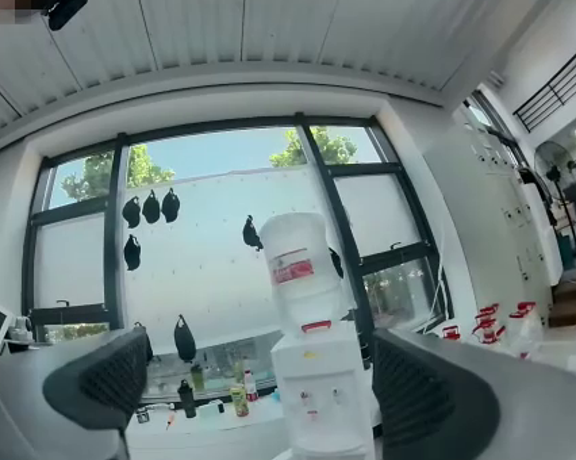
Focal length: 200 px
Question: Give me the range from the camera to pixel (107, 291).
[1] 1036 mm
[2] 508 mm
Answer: [1] 1036 mm

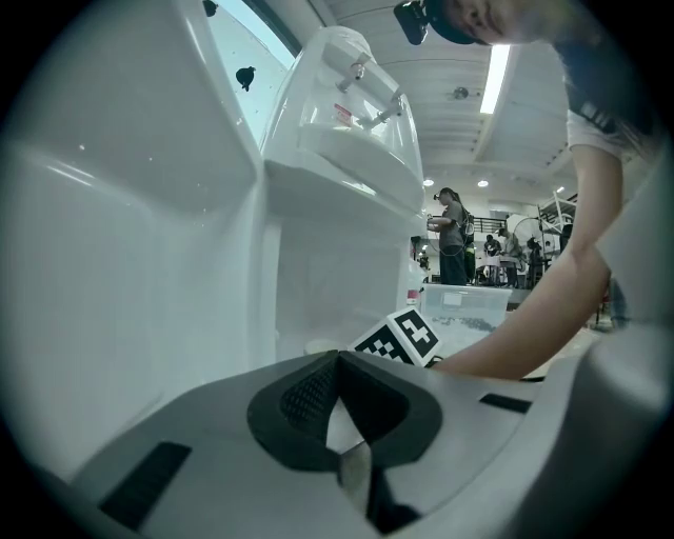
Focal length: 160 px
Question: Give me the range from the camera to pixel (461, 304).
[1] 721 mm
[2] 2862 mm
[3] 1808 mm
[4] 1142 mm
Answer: [4] 1142 mm

